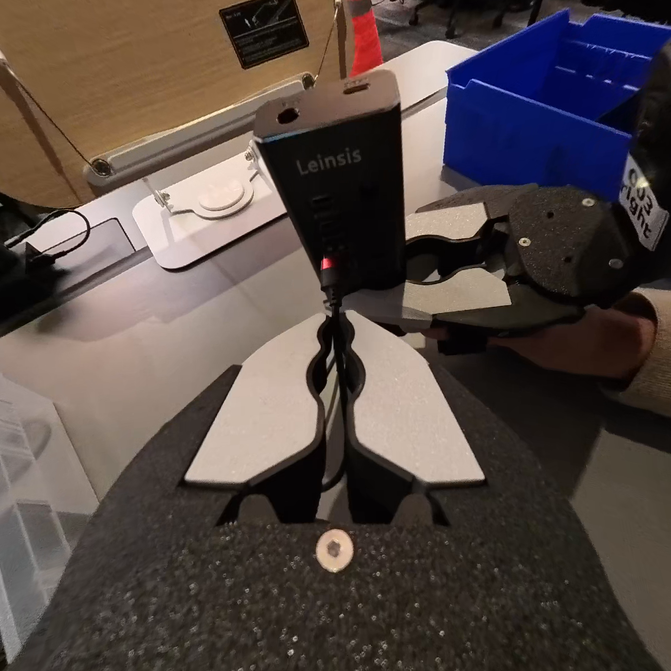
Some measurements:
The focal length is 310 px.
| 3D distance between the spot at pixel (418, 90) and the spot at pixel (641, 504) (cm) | 62.2 |
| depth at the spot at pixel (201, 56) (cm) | 25.9 |
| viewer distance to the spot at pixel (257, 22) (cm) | 26.8 |
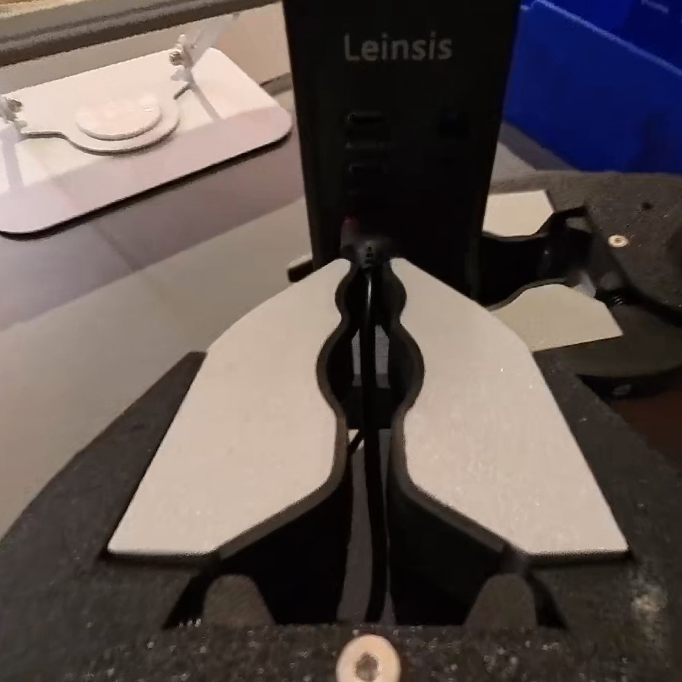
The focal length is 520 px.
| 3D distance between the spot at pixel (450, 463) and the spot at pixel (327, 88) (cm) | 8.7 |
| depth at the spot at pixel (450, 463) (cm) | 7.4 |
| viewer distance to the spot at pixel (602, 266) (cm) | 17.6 |
